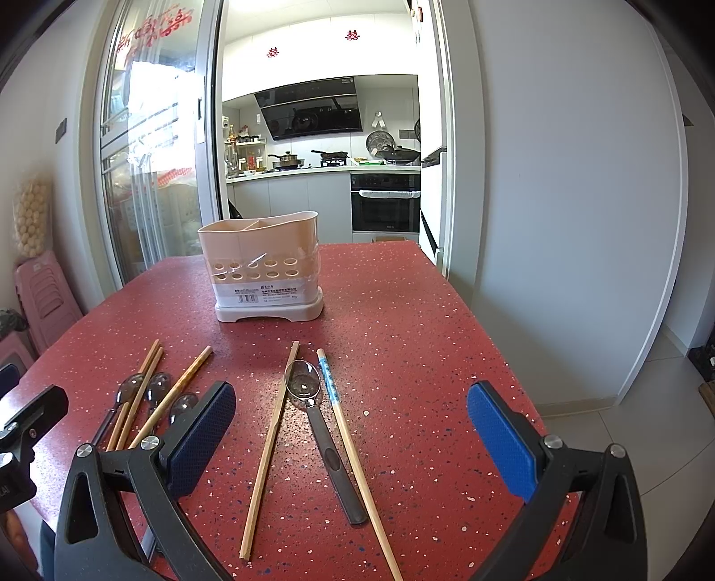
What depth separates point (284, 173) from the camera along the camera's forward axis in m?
1.93

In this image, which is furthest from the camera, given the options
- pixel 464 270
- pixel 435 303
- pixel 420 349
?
pixel 464 270

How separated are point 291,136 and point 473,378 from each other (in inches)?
104.76

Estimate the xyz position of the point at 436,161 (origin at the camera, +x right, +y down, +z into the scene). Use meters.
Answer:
(0.251, -0.417, 0.690)

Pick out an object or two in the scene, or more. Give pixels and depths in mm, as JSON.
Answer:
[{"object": "blue-patterned chopstick", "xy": [339, 415], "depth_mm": 206}]

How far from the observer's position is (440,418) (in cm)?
20.2

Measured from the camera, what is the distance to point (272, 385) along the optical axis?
24.6 centimetres

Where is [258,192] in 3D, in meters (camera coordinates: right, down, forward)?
(-0.758, -0.926, 2.046)

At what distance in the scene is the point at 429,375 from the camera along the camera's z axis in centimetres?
25.0

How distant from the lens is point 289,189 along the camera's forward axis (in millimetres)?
1994

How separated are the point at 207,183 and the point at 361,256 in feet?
1.62

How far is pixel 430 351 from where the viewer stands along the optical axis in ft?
0.93

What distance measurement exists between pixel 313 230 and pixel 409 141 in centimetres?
229.3

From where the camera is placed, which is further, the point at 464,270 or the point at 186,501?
the point at 464,270

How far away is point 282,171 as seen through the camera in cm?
193.2

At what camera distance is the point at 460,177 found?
1.588ft

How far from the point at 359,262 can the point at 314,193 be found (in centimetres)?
164.5

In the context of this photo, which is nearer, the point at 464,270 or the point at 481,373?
the point at 481,373
